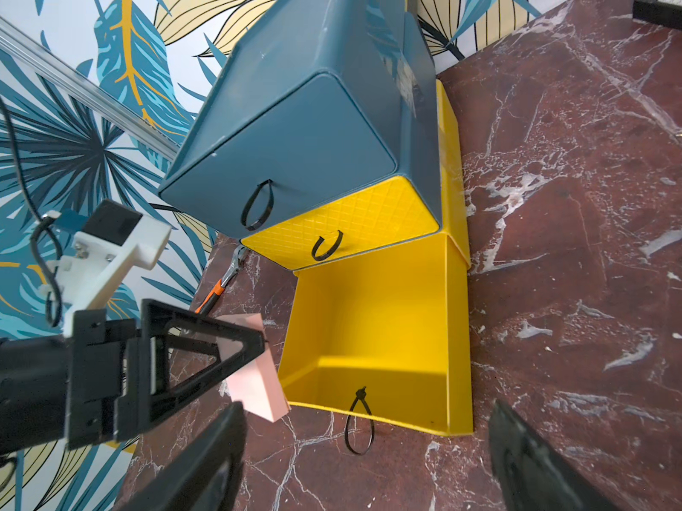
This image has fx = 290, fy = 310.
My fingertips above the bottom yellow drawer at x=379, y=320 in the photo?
no

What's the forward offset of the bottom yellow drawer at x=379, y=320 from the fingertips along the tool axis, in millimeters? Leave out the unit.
194

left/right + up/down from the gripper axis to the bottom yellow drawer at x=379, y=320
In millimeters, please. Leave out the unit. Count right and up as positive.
[14, -120]

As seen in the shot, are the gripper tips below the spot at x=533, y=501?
no

